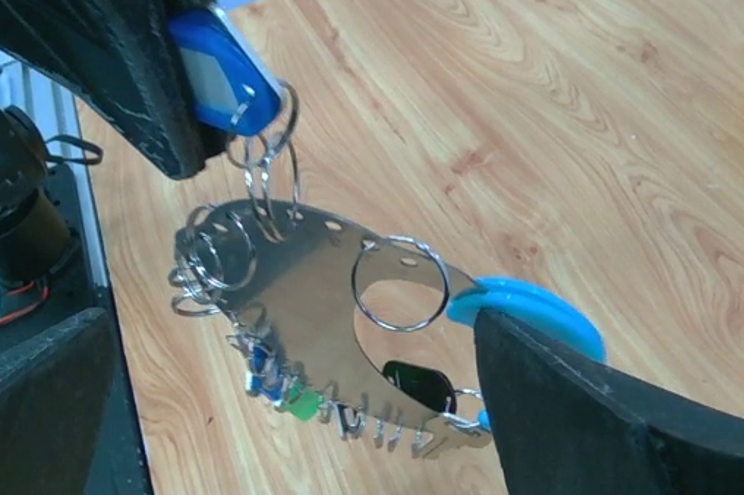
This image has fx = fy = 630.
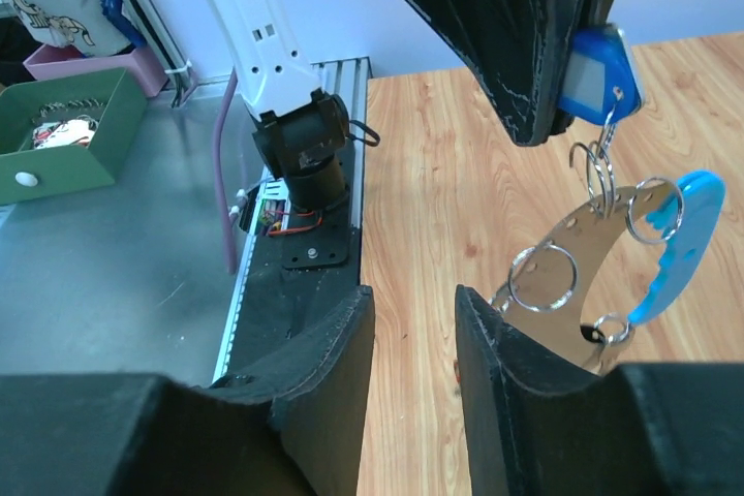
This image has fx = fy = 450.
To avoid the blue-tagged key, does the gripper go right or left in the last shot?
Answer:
left
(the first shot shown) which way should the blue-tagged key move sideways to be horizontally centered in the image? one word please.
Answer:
right
